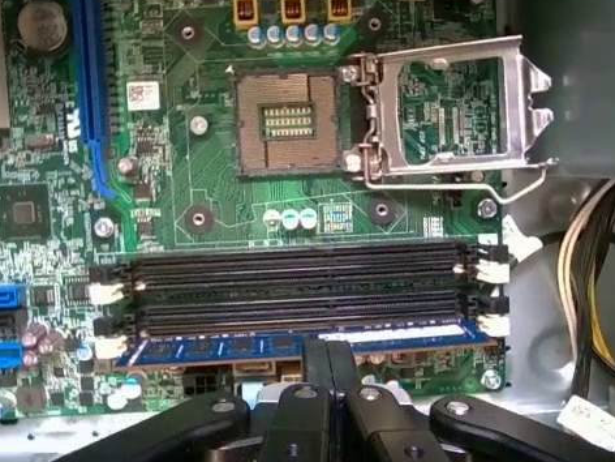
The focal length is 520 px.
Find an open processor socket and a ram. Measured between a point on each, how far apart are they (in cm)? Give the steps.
Open processor socket: at (288, 127), depth ~ 20.8 cm
Ram: at (224, 349), depth ~ 19.0 cm
Gap in the image plane ~ 8.7 cm
Depth gap = 20.8 - 19.0 = 1.8 cm
Straight-line distance = sqrt(gap in the image plane**2 + depth gap**2) = sqrt(8.7**2 + 1.8**2) = 8.9 cm
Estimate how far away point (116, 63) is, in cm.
20.7
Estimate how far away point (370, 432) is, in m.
0.099
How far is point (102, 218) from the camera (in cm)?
21.0
